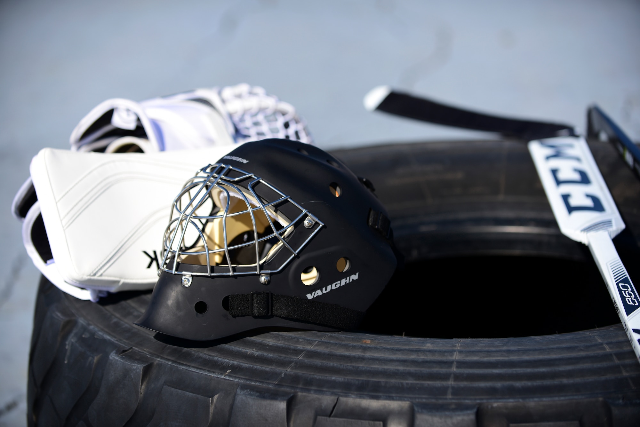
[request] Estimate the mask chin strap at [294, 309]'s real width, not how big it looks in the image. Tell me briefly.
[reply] The mask chin strap at [294, 309] is roughly 2.5 cm across.
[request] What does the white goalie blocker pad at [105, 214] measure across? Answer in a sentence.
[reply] The width across the white goalie blocker pad at [105, 214] works out to 19.9 cm.
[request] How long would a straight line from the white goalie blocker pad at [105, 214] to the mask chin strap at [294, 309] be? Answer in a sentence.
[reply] A string stretched from the white goalie blocker pad at [105, 214] to the mask chin strap at [294, 309] would measure 26.3 cm.
